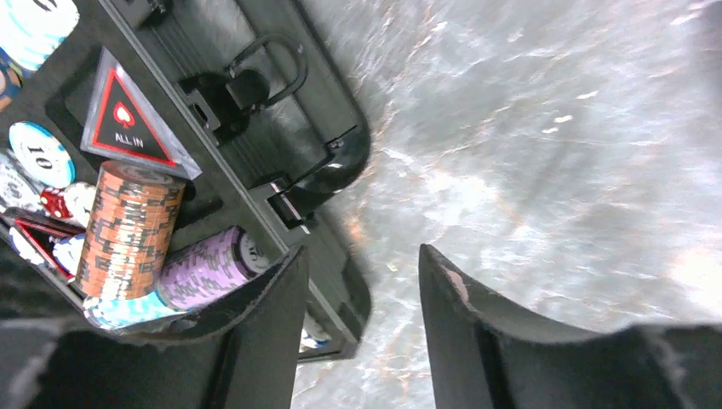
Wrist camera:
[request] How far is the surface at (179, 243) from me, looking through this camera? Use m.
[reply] 0.219 m, roughly.
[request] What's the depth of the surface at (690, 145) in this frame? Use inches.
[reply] Somewhere near 6.4 in.
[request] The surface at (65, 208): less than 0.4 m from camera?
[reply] yes
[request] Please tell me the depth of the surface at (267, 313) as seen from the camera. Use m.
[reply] Looks like 0.085 m.
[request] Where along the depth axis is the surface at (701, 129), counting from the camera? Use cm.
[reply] 15.8 cm or so.
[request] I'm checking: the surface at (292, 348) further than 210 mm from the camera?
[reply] no
